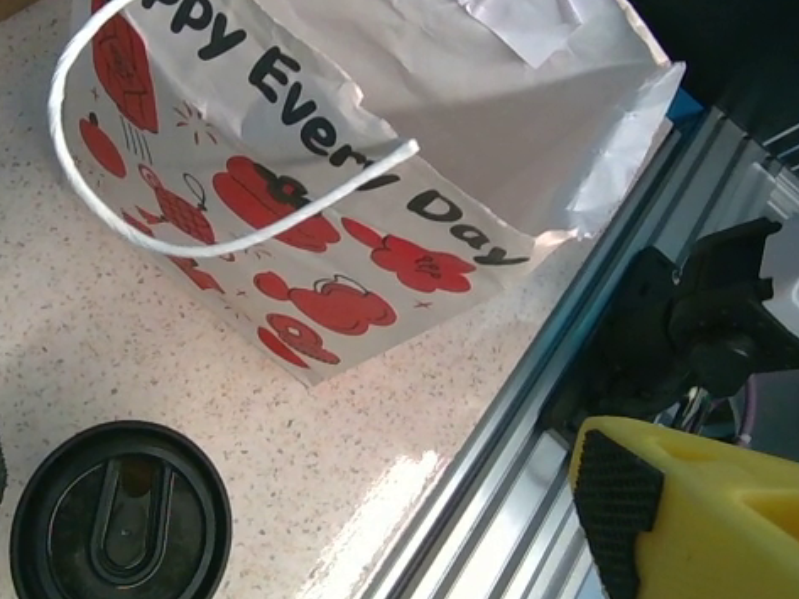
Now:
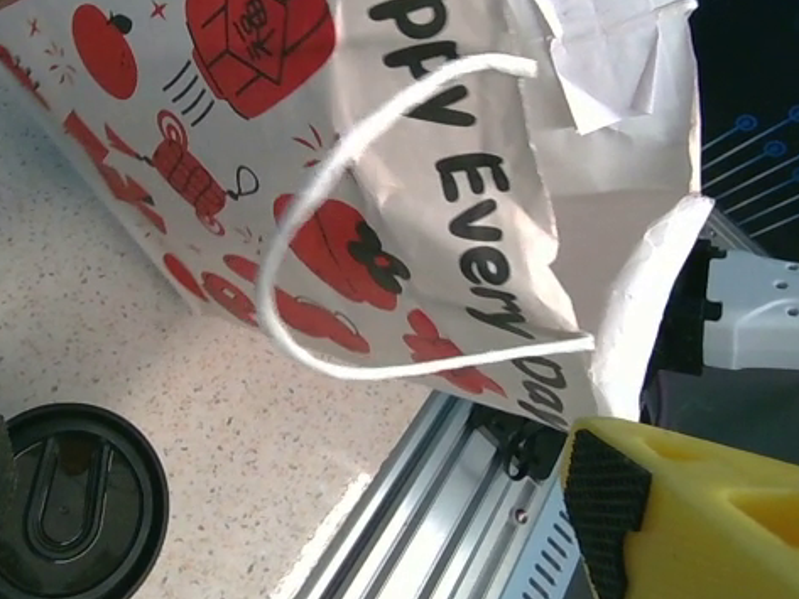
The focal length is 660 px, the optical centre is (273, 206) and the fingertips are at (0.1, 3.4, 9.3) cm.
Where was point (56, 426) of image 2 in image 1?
[116, 447]
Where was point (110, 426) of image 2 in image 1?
[171, 445]
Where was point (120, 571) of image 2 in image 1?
[184, 596]
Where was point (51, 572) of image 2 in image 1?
[115, 598]
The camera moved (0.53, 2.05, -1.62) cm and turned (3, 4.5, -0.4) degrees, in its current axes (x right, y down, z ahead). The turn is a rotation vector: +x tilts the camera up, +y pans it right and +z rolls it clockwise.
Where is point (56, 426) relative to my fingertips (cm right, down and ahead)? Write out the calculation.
Same point in image 1: (116, 447)
Lens distortion: small
Corrected for the turn = (116, 447) rotated by (-3, -4.5, 0.4) degrees = (54, 492)
Shift in y = 492 - 426 = 66 px
Pixels from centre = 492 - 206 = 286 px
Depth = (focal length · move down - pixels from centre · move ahead) / shift = (660 · 2.05 - 286 · (-1.62)) / 66 = (1353 - (-463.32)) / 66 = 1816.32 / 66 = 27.5 cm
Right of the camera = (x - centre x) · depth / focal length = (56 - 273) · 27.5 / 660 = -9.0 cm
Down from the camera = (y - centre y) · depth / focal length = (426 - 206) · 27.5 / 660 = 9.2 cm
From the fingertips = (right, down, depth) - fingertips = (-9.0, 9.2, 27.5) - (0.1, 3.4, 9.3) = (-9.1, 5.8, 18.2) cm
Between the fingers? no
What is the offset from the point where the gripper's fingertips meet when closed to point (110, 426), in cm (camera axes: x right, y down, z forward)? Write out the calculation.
Same point in image 1: (171, 445)
Lens distortion: small
Corrected for the turn = (171, 445) rotated by (-3, -4.5, 0.4) degrees = (113, 488)
Shift in y = 488 - 426 = 62 px
Pixels from centre = 488 - 206 = 282 px
Depth = (focal length · move down - pixels from centre · move ahead) / shift = (660 · 2.05 - 282 · (-1.62)) / 62 = (1353 - (-456.84)) / 62 = 1809.84 / 62 = 29.2 cm
Right of the camera = (x - centre x) · depth / focal length = (110 - 273) · 29.2 / 660 = -7.2 cm
Down from the camera = (y - centre y) · depth / focal length = (426 - 206) · 29.2 / 660 = 9.7 cm
From the fingertips = (right, down, depth) - fingertips = (-7.2, 9.7, 29.2) - (0.1, 3.4, 9.3) = (-7.3, 6.3, 19.9) cm
Between the fingers? no
